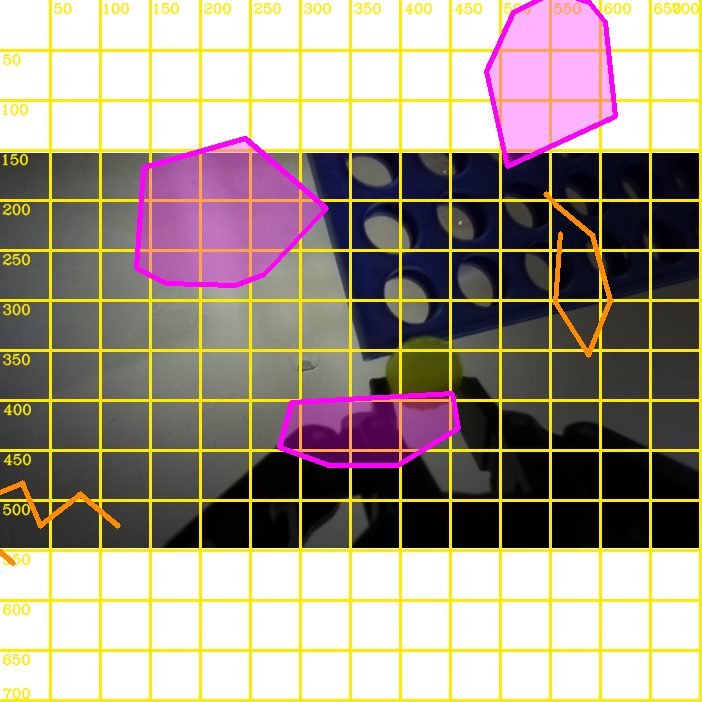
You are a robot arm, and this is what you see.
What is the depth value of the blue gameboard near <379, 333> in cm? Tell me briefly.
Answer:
Approximately 16.2 cm.
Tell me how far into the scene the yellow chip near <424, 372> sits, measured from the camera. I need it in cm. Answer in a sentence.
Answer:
I'd say 16.5 cm.
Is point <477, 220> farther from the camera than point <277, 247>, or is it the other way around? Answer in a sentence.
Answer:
I'd go with point <277, 247>.
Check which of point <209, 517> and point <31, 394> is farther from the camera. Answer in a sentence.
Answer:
Point <31, 394> is more distant.
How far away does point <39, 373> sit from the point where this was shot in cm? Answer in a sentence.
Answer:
It's 26.4 cm away.
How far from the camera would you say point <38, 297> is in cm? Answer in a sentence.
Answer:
It's about 27.1 cm away.
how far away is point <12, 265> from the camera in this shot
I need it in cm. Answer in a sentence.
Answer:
It's roughly 27.0 cm from the lens.
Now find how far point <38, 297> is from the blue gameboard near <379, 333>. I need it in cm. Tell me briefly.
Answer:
Close to 24.9 cm.
